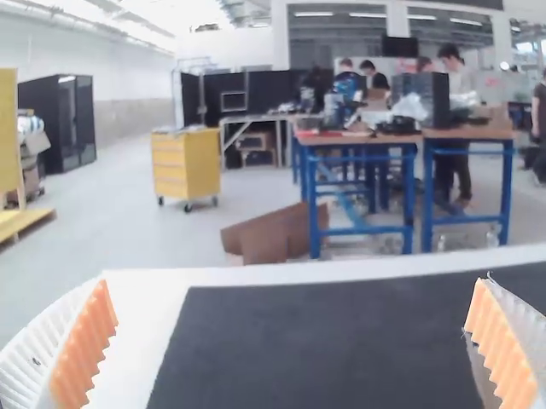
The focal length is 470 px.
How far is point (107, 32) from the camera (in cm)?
766.0
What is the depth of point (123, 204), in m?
5.202
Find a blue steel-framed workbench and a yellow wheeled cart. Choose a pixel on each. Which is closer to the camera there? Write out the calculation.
Blue steel-framed workbench: at (354, 152), depth ≈ 311.3 cm
Yellow wheeled cart: at (186, 164), depth ≈ 454.6 cm
Depths: 311.3 < 454.6
Closer to the camera: blue steel-framed workbench
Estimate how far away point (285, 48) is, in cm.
760.1
